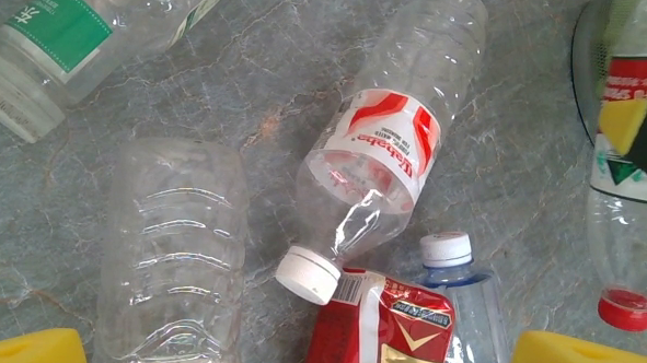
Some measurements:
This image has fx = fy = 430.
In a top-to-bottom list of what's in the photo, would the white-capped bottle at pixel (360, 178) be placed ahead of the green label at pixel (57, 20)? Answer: No
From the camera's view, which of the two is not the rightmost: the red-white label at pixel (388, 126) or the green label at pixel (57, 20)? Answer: The green label
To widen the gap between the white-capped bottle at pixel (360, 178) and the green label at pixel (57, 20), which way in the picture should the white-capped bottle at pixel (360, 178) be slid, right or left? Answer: Right
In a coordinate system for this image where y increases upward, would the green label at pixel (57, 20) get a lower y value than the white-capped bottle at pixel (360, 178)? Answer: No
